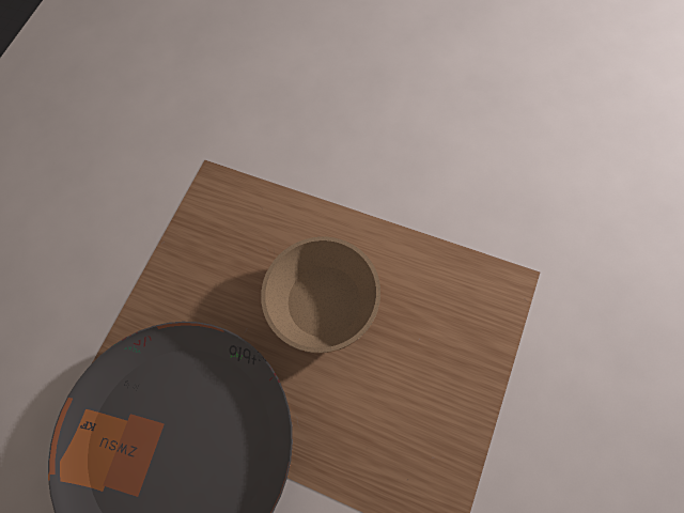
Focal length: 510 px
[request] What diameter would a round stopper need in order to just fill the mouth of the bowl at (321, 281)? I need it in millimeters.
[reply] About 85 mm.
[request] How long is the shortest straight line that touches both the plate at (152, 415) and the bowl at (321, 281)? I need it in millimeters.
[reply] About 19 mm.
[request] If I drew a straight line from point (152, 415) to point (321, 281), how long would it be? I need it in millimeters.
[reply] About 166 mm.
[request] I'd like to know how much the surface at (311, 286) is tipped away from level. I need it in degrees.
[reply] About 0°.
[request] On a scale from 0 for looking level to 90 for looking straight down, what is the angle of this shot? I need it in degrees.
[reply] About 69°.
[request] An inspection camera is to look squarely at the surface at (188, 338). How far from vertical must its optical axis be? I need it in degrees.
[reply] About 33°.
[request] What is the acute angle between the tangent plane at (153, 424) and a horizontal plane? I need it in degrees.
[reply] About 0°.
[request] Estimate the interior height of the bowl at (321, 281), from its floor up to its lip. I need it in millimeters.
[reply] About 25 mm.
